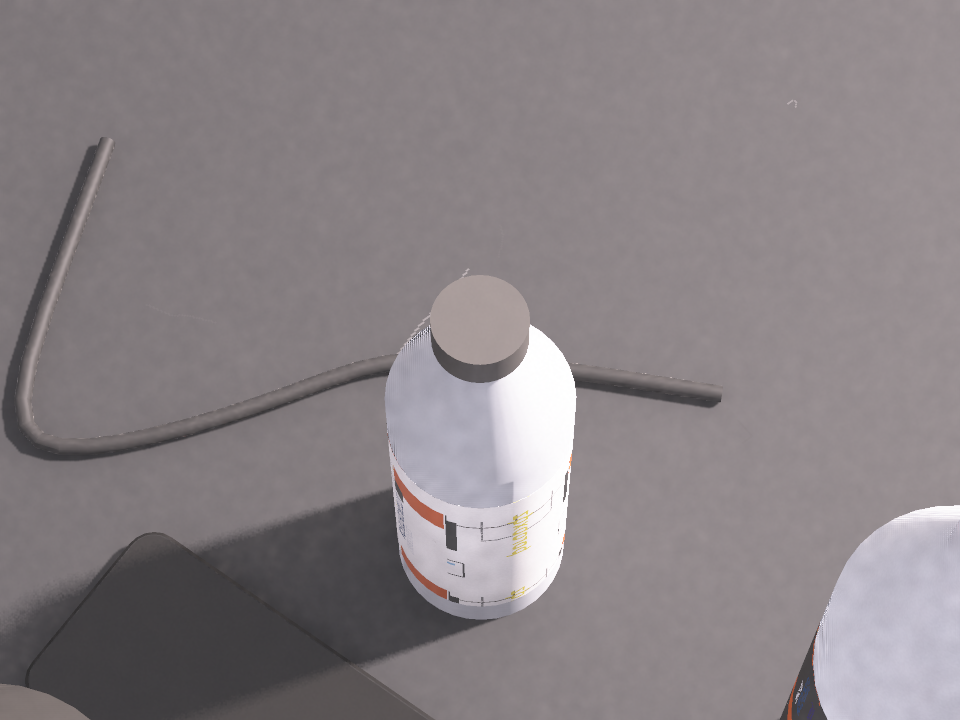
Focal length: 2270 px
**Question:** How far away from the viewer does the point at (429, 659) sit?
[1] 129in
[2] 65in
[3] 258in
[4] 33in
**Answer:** [4] 33in

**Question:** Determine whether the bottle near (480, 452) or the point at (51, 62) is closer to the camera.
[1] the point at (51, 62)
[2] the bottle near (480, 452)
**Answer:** [2] the bottle near (480, 452)

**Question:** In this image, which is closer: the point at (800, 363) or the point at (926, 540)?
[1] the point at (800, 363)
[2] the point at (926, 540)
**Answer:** [2] the point at (926, 540)

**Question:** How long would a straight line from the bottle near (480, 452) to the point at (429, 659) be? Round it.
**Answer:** 6in.

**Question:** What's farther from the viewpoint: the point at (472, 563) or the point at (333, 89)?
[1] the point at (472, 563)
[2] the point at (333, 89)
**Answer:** [2] the point at (333, 89)

